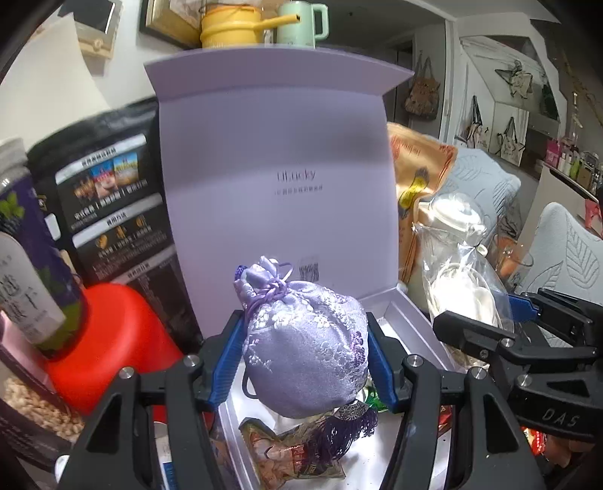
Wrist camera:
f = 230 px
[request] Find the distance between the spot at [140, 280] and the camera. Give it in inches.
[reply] 6.5 in
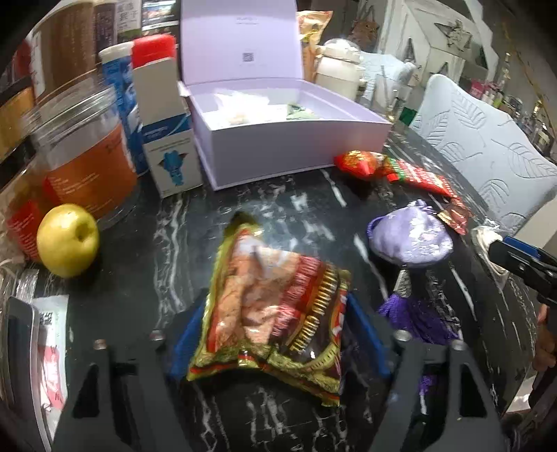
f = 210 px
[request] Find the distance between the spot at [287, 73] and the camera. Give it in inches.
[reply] 12.5 in
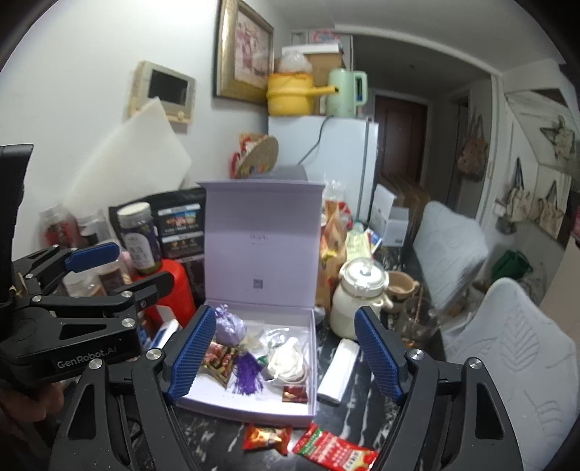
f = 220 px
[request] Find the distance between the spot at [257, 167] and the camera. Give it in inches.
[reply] 27.2 in
